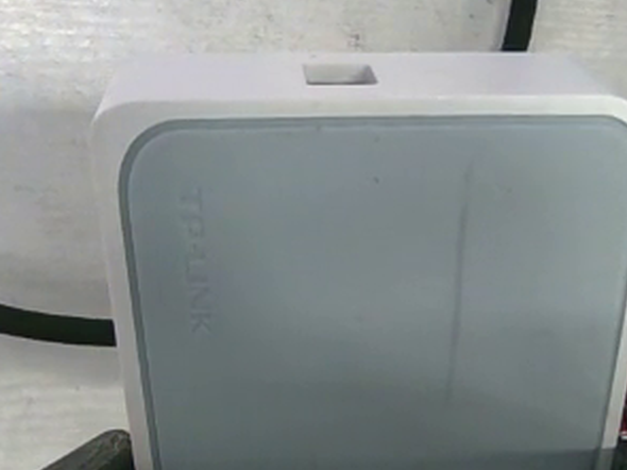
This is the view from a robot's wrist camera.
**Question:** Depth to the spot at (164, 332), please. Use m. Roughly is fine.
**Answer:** 0.12 m

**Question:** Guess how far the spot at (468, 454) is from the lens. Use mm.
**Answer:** 127 mm

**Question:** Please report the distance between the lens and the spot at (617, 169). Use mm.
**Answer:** 112 mm

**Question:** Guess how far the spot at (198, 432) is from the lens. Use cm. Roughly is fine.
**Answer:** 12 cm

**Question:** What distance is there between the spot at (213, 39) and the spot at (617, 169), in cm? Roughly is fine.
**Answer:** 13 cm

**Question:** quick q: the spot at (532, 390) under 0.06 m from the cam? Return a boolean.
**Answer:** false

